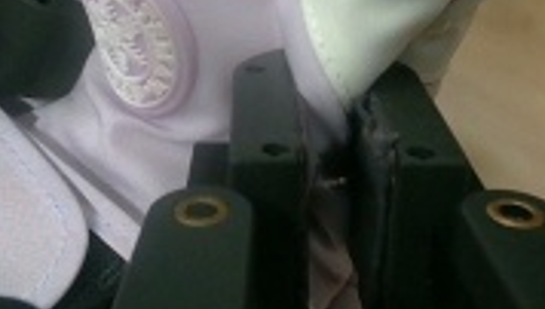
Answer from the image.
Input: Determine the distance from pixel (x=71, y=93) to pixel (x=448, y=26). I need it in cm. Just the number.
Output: 6.8
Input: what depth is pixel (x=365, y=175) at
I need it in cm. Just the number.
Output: 9.0
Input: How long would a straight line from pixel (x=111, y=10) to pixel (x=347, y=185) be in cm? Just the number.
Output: 4.4
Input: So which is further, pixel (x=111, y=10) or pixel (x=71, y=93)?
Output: pixel (x=71, y=93)
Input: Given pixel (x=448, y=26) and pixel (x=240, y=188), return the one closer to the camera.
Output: pixel (x=240, y=188)
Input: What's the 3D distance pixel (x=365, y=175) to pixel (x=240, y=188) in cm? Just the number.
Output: 2.1
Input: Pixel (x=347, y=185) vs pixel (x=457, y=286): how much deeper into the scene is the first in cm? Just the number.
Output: 2.2
